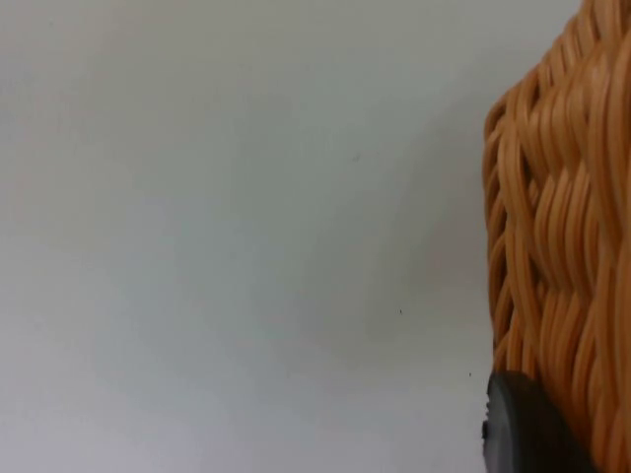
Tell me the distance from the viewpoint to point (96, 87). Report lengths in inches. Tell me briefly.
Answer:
The distance from the camera to point (96, 87) is 9 inches.
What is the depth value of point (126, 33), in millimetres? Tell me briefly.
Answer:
Relative to the camera, point (126, 33) sits at a depth of 248 millimetres.
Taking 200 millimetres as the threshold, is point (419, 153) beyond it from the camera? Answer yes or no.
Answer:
Yes.
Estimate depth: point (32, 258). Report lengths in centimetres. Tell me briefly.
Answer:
From the viewpoint of this photo, point (32, 258) is 23 centimetres away.
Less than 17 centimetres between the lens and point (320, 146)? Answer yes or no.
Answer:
No.
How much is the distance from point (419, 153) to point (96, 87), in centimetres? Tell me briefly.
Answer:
The estimated distance from point (96, 87) to point (419, 153) is 16 centimetres.
